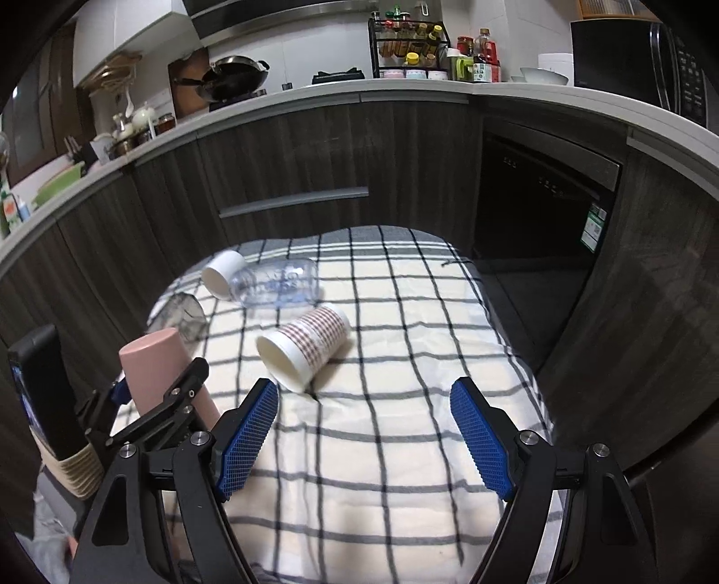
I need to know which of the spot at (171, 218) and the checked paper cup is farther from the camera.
the spot at (171, 218)
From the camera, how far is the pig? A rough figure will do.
I don't see a pig.
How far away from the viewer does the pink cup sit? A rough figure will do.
0.16 m
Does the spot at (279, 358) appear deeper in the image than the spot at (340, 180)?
no
